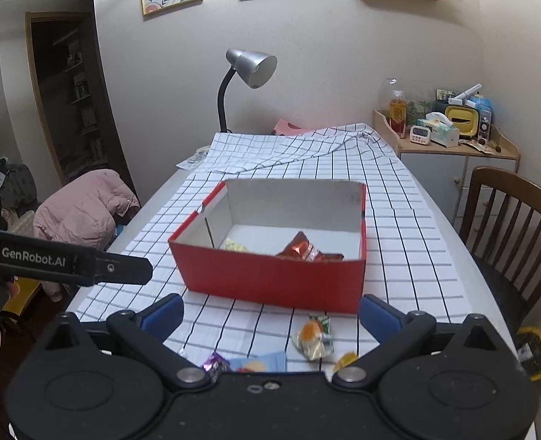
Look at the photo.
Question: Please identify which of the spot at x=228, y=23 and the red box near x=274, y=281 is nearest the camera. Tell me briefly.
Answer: The red box near x=274, y=281 is closest.

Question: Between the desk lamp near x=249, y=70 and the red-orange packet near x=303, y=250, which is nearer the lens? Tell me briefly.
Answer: The nearer one is the red-orange packet.

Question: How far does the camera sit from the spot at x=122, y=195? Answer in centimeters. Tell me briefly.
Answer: About 111.9 centimetres from the camera.

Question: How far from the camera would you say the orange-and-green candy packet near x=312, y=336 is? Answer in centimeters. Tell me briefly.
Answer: I'd estimate 30.4 centimetres.

